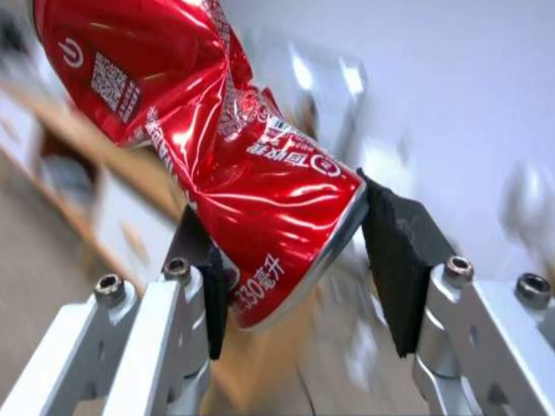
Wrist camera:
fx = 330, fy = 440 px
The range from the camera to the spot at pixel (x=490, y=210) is 3.18 m.
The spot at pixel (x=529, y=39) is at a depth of 2.98 m.
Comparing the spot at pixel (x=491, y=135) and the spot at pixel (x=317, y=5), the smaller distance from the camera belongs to the spot at pixel (x=491, y=135).
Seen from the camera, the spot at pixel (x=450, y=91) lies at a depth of 3.34 m.
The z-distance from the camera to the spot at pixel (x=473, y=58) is 3.22 m.
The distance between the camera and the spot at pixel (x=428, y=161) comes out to 3.46 m.
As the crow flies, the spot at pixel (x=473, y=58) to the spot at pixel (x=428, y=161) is 0.83 m.
